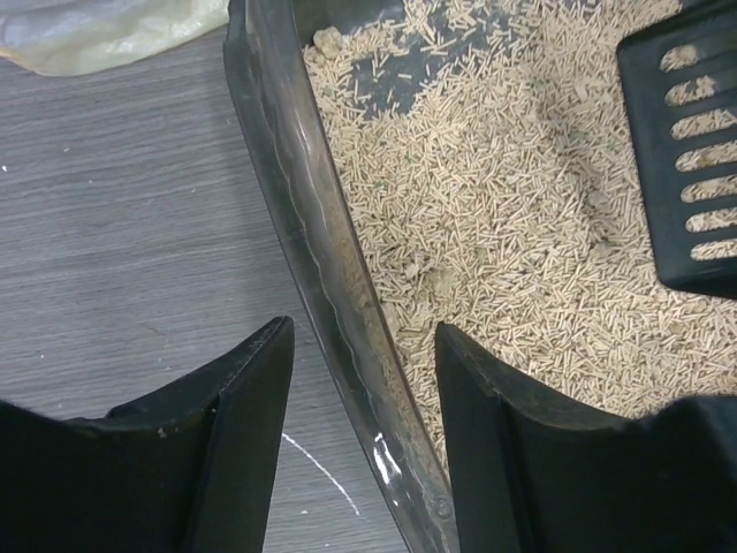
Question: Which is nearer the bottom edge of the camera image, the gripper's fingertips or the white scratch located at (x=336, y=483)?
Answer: the white scratch located at (x=336, y=483)

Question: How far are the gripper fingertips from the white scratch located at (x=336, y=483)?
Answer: 14.4 centimeters

